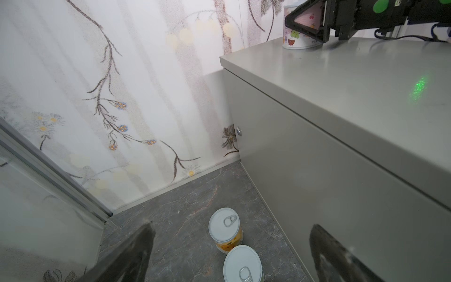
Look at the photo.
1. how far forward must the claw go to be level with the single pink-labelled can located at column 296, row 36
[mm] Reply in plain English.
The forward distance from the fingertips along the gripper's axis to the single pink-labelled can located at column 296, row 36 is 263 mm.
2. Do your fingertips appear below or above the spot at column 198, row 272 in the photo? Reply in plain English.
In the photo, the fingertips are above the spot at column 198, row 272.
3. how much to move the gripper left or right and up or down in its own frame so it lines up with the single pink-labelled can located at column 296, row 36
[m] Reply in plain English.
The in-plane displacement from the gripper axis to the single pink-labelled can located at column 296, row 36 amounts to 0.121 m right and 0.115 m up.
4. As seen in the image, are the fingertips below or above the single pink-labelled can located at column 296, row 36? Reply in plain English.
The fingertips appear below the single pink-labelled can located at column 296, row 36 in the image.
